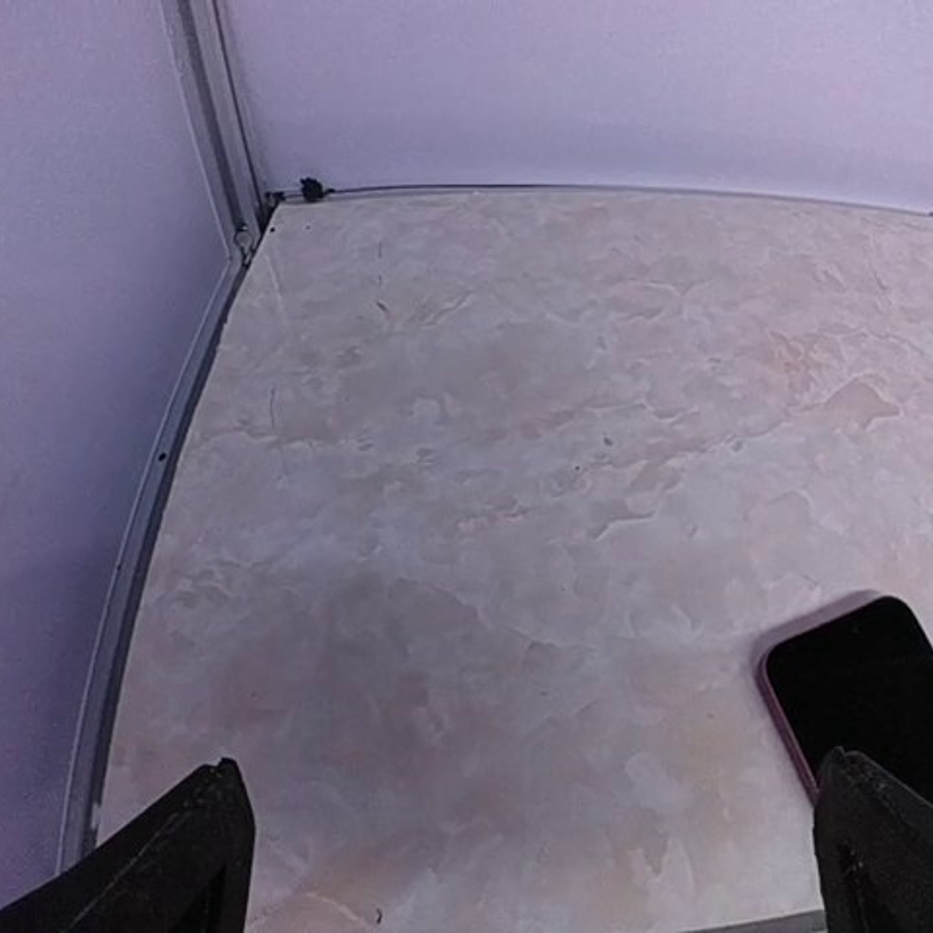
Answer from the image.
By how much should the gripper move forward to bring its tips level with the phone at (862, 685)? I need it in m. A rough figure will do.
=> 0.10 m.
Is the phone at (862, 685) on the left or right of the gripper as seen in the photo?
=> Right.
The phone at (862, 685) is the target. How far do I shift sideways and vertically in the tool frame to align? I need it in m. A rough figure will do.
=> Right: 0.12 m and down: 0.08 m.
